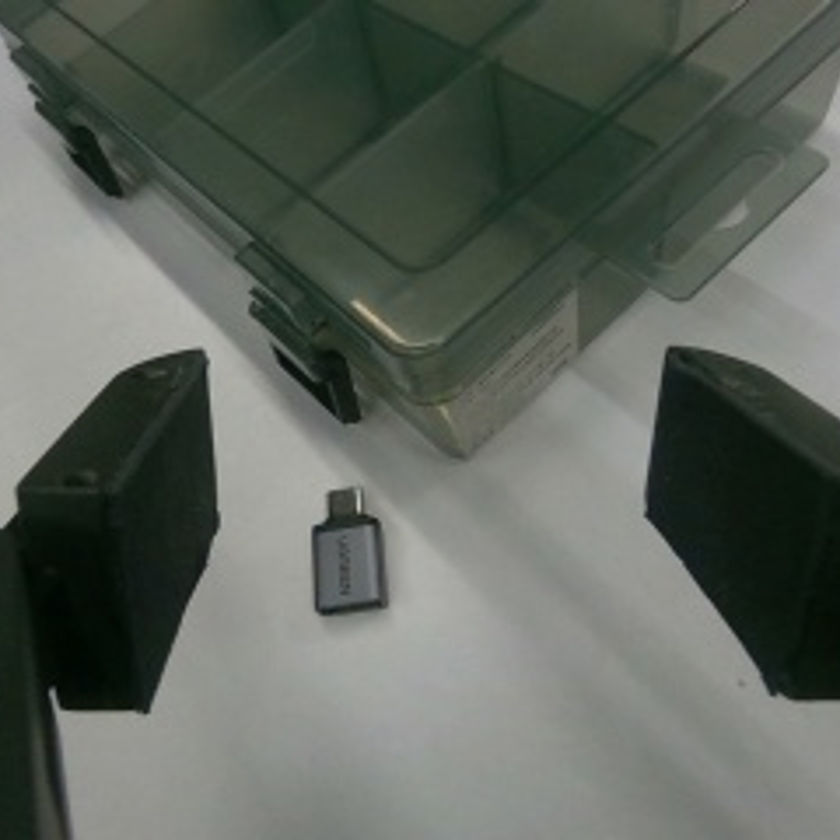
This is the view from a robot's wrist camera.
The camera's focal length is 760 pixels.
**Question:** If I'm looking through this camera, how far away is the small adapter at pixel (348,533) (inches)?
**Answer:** 6.3in

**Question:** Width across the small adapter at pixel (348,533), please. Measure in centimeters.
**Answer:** 1.3cm

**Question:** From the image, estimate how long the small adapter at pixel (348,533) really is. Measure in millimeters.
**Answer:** 26mm

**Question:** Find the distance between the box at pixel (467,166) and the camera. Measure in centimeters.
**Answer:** 16.1cm

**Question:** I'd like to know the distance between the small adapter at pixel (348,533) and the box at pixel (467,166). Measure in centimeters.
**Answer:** 8.2cm

